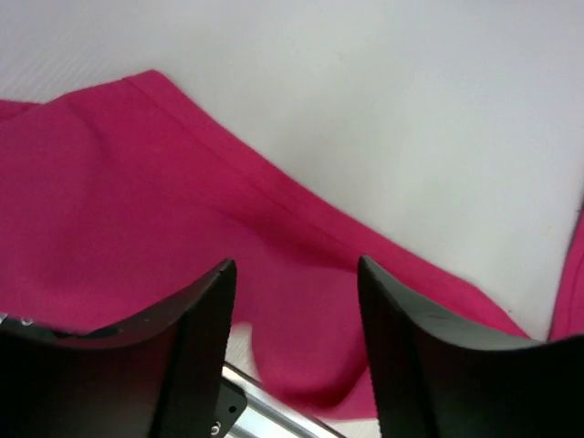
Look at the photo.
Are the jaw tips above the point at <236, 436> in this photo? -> Yes.
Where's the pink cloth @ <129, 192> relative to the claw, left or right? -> That's left.
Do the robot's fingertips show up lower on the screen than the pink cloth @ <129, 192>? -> Yes.
